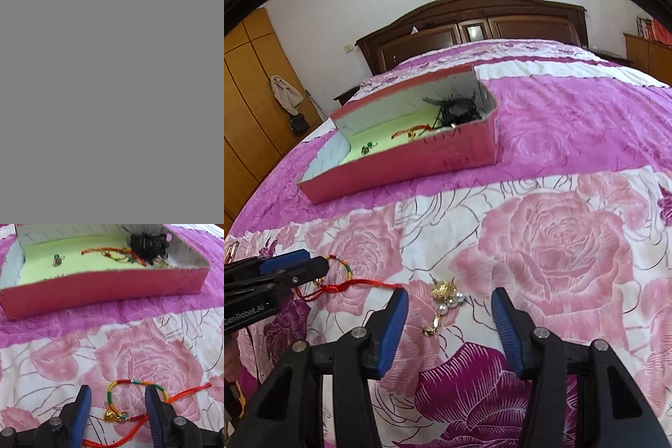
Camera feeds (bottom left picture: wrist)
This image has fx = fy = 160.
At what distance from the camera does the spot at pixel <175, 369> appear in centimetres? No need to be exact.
15
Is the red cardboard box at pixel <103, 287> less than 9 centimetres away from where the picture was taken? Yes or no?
No
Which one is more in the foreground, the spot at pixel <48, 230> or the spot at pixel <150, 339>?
spot at pixel <150, 339>
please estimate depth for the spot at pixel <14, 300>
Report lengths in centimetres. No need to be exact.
15
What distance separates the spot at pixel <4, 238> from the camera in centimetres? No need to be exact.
34
